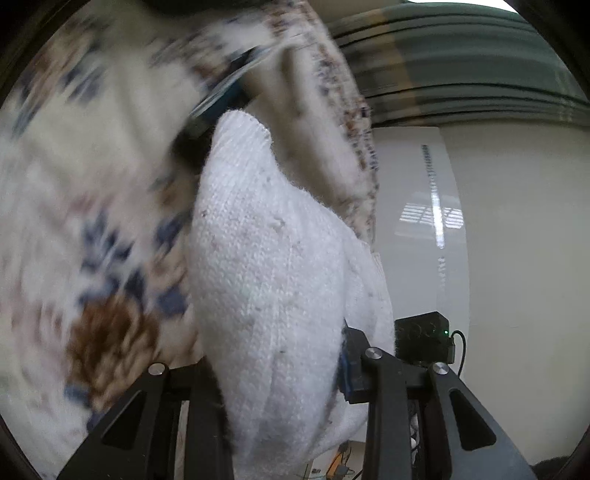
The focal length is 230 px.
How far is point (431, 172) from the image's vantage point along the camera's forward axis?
3.619 feet

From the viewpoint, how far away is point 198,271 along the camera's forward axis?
0.075m

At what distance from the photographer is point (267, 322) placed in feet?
0.251

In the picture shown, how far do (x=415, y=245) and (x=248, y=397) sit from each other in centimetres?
111.3

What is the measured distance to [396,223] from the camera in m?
1.070

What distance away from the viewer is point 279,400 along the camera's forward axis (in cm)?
7.1

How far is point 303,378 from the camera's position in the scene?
0.076m

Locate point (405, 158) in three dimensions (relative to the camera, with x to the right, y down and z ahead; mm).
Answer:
(715, -582, 1209)

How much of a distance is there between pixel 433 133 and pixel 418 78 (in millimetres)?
418

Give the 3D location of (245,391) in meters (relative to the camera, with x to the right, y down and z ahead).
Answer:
(-0.017, 0.051, 0.070)

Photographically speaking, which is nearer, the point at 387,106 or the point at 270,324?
the point at 270,324

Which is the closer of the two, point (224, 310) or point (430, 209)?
point (224, 310)

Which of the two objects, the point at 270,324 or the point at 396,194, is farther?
the point at 396,194

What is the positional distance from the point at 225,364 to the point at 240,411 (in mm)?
19

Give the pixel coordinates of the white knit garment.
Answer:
[266, 266]

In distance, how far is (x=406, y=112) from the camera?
1075 millimetres

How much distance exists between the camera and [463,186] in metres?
0.983

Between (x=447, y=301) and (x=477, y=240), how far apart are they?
0.371m
